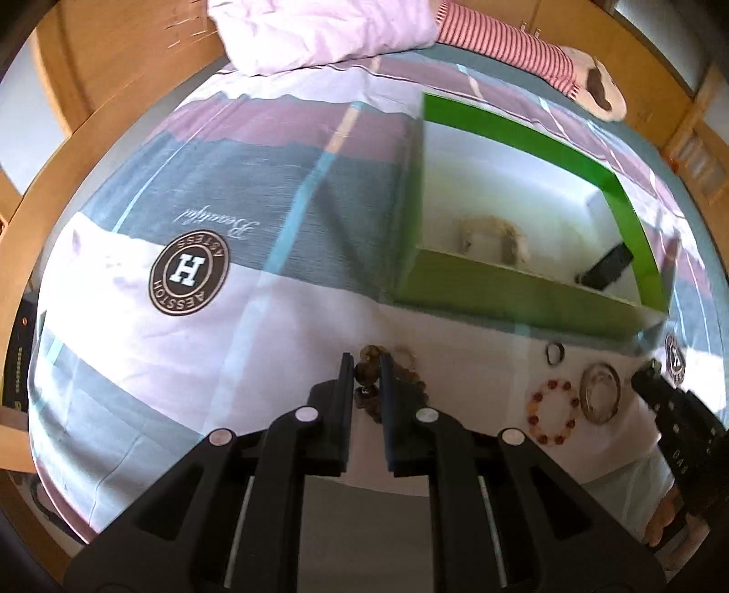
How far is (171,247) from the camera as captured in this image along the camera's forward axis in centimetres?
20.9

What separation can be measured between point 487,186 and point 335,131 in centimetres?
18.5

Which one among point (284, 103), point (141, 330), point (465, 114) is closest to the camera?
point (141, 330)

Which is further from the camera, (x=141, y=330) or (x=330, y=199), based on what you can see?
(x=330, y=199)

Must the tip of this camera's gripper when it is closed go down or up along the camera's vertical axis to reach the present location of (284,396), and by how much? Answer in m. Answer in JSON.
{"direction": "down", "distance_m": 0.035}

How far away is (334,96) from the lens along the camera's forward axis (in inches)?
13.24

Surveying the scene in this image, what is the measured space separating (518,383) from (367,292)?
138 millimetres

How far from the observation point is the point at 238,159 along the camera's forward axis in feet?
0.855

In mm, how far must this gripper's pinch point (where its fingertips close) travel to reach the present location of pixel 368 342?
61

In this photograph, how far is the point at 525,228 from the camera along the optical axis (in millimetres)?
254

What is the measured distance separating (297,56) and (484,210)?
1.374 ft

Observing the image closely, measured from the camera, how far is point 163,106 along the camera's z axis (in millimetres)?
302

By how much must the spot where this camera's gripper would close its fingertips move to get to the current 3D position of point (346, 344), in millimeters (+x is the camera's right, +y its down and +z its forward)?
(-12, 2, 59)

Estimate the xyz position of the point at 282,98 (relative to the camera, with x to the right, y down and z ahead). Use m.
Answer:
(-0.119, -0.278, 0.327)

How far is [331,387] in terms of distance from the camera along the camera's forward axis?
94mm

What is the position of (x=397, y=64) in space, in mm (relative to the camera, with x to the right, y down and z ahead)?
(69, -460, 434)

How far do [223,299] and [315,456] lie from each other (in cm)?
16.4

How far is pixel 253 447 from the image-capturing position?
0.225 feet

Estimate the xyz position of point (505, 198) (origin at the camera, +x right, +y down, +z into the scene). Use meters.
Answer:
(0.156, -0.102, 0.271)

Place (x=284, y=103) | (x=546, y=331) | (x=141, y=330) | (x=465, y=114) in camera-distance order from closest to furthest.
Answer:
(x=141, y=330) → (x=546, y=331) → (x=465, y=114) → (x=284, y=103)

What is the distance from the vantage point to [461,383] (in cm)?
18.3

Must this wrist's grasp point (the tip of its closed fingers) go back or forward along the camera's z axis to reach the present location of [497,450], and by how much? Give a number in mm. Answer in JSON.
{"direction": "back", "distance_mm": 68}

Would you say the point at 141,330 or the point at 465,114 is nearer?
the point at 141,330

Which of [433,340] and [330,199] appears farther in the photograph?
[330,199]

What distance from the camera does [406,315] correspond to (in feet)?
0.662

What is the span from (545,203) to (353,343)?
0.283 meters

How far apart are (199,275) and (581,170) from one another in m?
0.432
